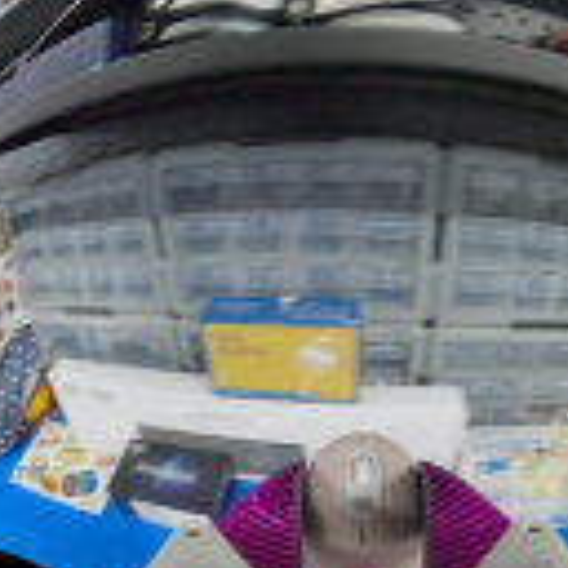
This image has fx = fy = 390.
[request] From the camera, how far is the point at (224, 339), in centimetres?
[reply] 37.0 centimetres.
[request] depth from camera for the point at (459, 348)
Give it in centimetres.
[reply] 39.8 centimetres.
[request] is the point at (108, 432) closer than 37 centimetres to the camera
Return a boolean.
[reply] False
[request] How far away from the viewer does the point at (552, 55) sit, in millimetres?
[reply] 150 millimetres.
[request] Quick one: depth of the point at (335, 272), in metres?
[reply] 0.393 metres.
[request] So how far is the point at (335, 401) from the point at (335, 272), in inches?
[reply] 5.1 inches.
